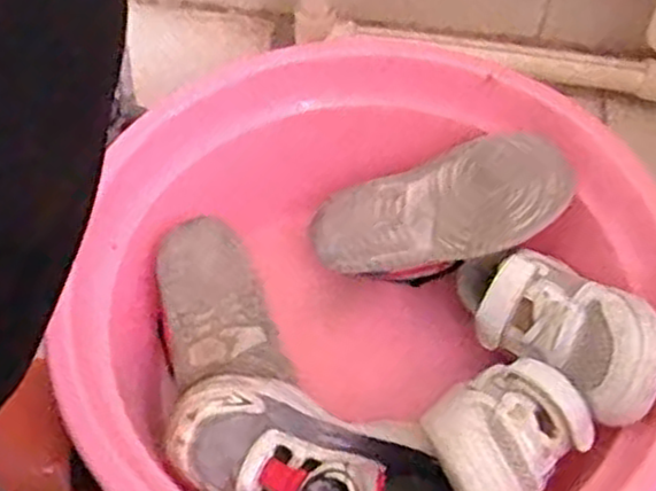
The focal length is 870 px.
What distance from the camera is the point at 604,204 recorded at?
556mm

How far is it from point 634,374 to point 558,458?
0.206 feet

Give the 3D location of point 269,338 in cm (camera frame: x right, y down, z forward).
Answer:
(-3.7, 5.9, 54.5)

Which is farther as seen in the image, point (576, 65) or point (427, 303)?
point (576, 65)

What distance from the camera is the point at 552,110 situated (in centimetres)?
56.7

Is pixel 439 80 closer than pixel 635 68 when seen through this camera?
Yes

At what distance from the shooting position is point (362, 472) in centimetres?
45.5

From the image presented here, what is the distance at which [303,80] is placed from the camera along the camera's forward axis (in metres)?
0.60

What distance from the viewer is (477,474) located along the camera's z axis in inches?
15.88

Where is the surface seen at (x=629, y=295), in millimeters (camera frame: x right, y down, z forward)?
(173, 29, 495)

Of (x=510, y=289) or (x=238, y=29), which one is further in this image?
(x=238, y=29)

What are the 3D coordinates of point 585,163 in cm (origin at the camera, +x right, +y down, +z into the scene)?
(16.6, -5.3, 55.7)

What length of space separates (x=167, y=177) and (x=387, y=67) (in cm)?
17.6

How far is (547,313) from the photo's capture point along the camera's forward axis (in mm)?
512

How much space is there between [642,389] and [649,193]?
12.6 centimetres

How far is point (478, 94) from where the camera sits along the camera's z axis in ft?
1.92

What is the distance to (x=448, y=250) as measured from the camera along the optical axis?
0.57 metres

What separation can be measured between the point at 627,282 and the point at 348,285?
0.726 ft

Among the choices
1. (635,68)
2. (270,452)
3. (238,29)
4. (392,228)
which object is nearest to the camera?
(270,452)

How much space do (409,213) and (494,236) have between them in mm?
59

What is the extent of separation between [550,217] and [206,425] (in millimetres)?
249

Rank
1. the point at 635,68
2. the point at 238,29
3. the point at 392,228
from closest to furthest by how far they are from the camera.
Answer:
1. the point at 392,228
2. the point at 635,68
3. the point at 238,29

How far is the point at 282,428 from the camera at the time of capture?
490 millimetres
